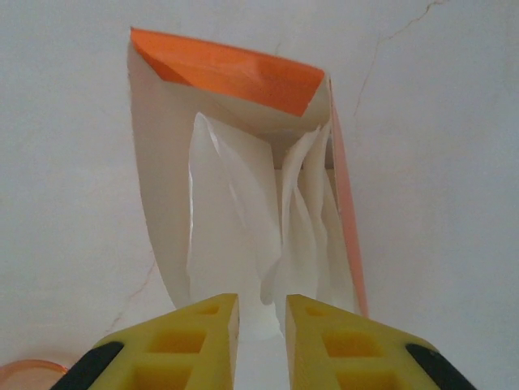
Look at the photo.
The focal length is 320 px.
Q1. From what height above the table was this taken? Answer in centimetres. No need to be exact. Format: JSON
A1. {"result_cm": 20}

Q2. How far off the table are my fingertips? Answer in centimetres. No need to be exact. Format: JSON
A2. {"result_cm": 11}

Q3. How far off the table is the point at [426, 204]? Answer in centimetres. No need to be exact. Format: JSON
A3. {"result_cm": 0}

